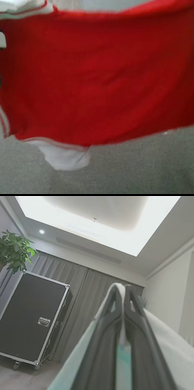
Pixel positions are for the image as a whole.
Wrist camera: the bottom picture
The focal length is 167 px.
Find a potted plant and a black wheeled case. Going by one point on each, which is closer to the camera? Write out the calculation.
Potted plant: pixel (9, 249), depth ~ 274.8 cm
Black wheeled case: pixel (29, 317), depth ~ 232.9 cm
Depths: 232.9 < 274.8
Answer: black wheeled case
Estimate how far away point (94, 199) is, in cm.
250.9
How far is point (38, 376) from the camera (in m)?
2.176
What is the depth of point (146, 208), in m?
2.335
